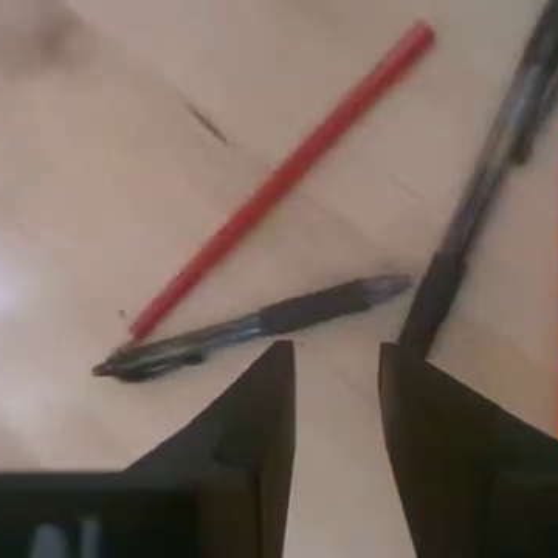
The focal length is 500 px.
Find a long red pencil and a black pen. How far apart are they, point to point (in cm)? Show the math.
Long red pencil: pixel (416, 41), depth ≈ 15.7 cm
Black pen: pixel (140, 363), depth ≈ 21.1 cm
Offset across the image ≈ 15.2 cm
Depth offset = 21.1 − 15.7 = 5.4 cm
Total distance = √(offset across the image² + depth offset²) = √(15.2² + 5.4²) = 16.1 cm
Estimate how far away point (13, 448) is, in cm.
25.2
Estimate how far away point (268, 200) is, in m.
0.182
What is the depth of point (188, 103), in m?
0.195
